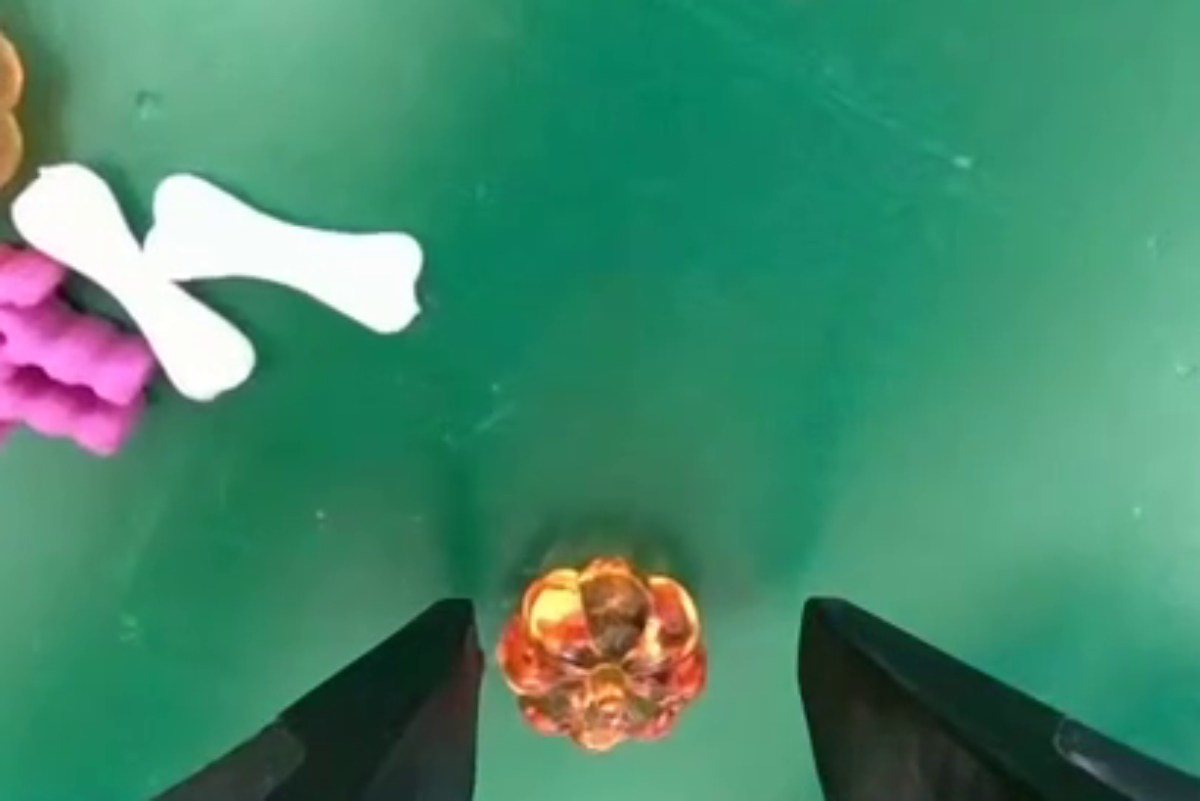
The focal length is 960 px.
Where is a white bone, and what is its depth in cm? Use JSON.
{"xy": [221, 239], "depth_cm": 8.8}
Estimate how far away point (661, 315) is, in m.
0.10
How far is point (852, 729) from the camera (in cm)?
9.1
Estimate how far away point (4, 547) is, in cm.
10.5
